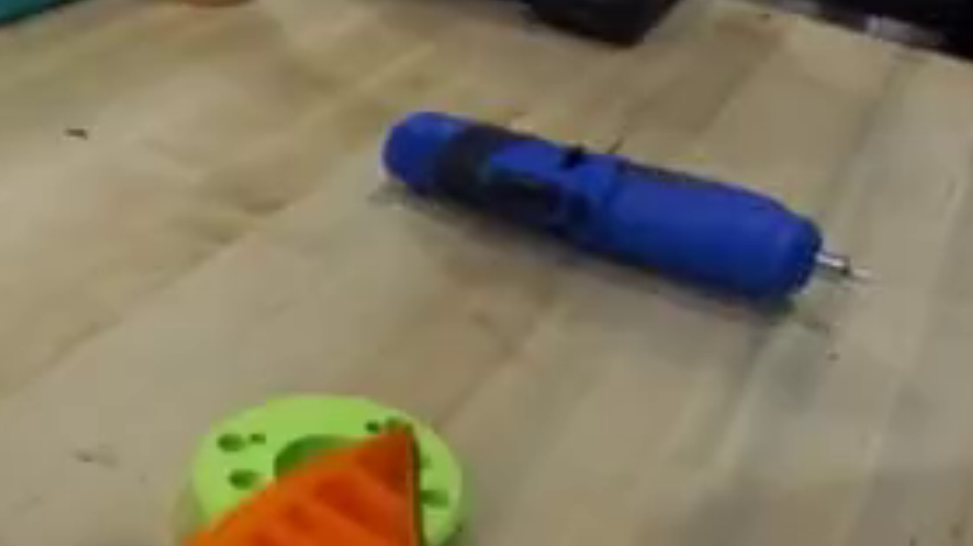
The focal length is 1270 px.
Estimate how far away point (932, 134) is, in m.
0.780
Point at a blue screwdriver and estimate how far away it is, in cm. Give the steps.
Location: (663, 218)
Opposite edges: (389, 133), (853, 279)
Apparent span = sqrt((853 - 389)^2 + (279 - 133)^2) = 486 px
Physical span: about 23.4 cm
Depth = focal length * physical span / apparent span = 1270 * 23.4 / 486 = 61.1 cm
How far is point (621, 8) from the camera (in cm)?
82.3
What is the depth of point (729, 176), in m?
0.691
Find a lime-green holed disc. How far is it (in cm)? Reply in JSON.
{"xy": [288, 428], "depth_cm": 42.8}
